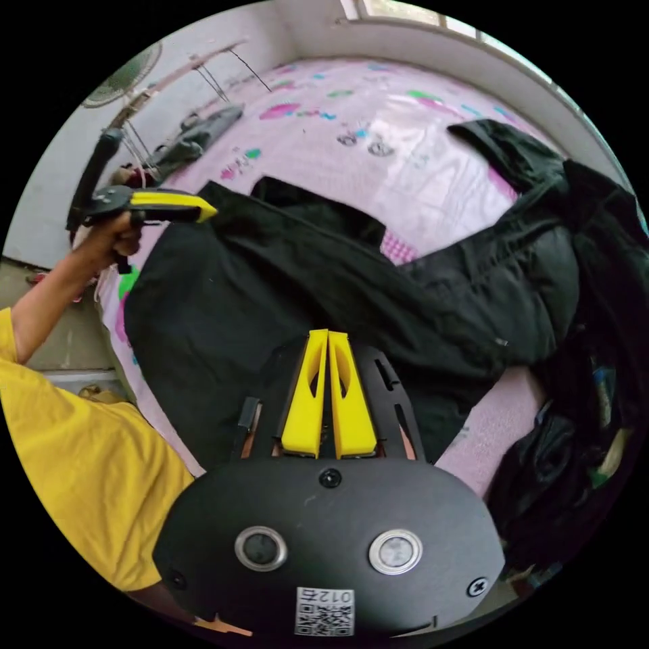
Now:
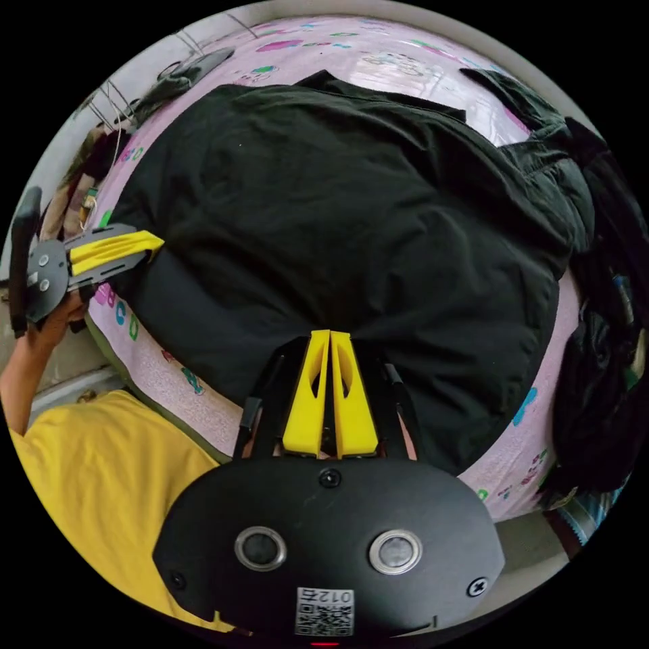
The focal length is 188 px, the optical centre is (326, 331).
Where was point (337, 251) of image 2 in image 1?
[251, 379]
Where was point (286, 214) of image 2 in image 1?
[228, 346]
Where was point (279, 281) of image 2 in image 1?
[222, 387]
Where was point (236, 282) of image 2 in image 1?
[202, 379]
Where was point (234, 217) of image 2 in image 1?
[202, 337]
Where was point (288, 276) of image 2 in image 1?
[226, 386]
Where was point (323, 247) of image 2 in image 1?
[244, 374]
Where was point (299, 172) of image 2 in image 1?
[239, 312]
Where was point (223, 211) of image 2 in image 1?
[196, 330]
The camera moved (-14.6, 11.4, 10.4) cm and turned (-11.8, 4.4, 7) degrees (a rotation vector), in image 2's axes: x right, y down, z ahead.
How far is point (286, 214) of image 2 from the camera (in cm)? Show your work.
Match in image 1: (228, 346)
Lens distortion: too large to triangulate
Depth by eye ≈ 18.2 cm
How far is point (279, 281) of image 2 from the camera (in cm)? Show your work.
Match in image 1: (222, 387)
Lens distortion: too large to triangulate
Depth by eye ≈ 19.5 cm
